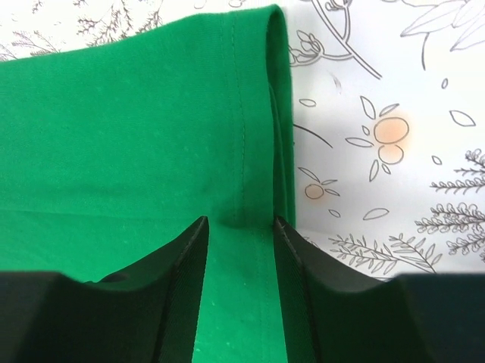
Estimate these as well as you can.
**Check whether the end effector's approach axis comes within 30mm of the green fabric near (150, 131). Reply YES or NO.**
NO.

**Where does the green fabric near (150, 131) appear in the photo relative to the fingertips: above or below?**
Above.

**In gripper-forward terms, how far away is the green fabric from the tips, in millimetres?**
Approximately 43mm.

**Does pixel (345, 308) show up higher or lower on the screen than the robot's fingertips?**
Lower.

